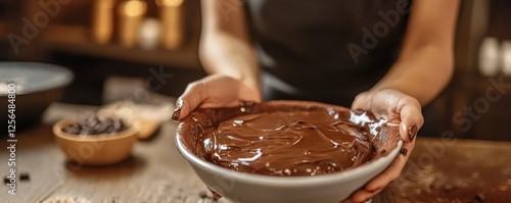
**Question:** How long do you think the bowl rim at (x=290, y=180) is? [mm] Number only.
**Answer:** 235

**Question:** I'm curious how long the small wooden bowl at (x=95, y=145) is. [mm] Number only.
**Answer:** 112

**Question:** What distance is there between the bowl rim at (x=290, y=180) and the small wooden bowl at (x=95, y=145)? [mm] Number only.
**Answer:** 416

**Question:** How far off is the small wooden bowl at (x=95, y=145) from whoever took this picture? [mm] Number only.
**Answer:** 1216

